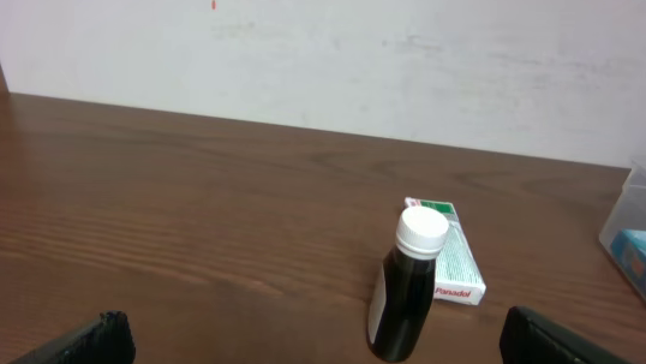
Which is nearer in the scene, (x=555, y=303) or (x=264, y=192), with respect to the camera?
(x=555, y=303)

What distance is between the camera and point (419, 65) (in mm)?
558

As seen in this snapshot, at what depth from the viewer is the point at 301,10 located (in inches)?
20.97

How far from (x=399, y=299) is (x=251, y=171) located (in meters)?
0.292

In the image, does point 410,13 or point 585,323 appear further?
point 410,13

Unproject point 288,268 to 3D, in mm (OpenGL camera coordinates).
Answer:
(-31, -78, -349)

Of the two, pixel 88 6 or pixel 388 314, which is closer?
pixel 388 314

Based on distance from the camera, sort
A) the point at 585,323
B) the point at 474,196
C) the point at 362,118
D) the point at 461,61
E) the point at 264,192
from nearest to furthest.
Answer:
the point at 585,323 → the point at 264,192 → the point at 474,196 → the point at 461,61 → the point at 362,118

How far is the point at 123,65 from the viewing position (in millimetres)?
594

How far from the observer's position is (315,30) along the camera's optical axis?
54.5 centimetres

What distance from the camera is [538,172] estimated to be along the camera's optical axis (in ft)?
1.888

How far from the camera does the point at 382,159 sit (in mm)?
558

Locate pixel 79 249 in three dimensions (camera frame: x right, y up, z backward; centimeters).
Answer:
(-21.9, -6.1, -34.0)

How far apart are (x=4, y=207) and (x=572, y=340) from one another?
48.1 centimetres

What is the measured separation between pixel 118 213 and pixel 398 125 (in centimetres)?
40.9

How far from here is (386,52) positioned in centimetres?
55.3

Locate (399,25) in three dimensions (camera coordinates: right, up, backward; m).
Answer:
(0.102, 0.211, -0.534)

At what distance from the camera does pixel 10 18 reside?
1.875 feet

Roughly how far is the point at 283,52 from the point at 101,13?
10.71 inches

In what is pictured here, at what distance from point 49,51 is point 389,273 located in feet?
2.088

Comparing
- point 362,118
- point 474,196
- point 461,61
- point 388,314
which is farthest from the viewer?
point 362,118

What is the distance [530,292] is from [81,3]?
2.212 feet

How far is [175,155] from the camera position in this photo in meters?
0.508
